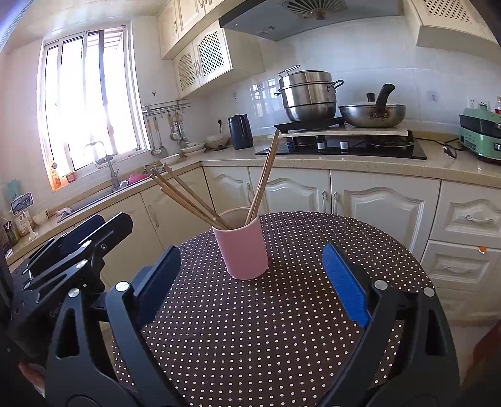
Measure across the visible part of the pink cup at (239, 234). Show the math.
Actual span ≈ 13.3 cm
Endpoints: (231, 209), (254, 278)
Apparent span = √((254 − 231)² + (278 − 209)²) = 73 px
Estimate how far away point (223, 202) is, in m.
1.194
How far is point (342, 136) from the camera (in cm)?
71.7
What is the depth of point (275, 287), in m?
0.294
